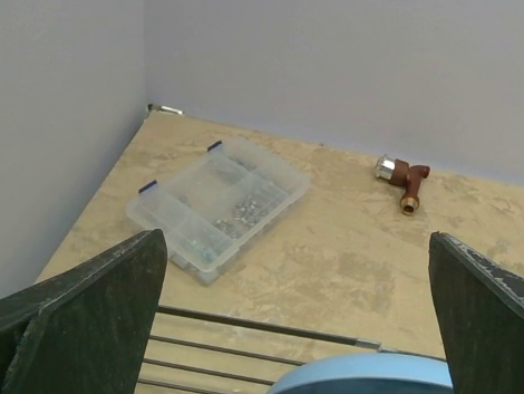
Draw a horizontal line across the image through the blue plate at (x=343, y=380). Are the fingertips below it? No.
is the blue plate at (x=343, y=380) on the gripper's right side Yes.
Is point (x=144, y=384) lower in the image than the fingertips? Yes.
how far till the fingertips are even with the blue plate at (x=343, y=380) I'd say 17 millimetres.
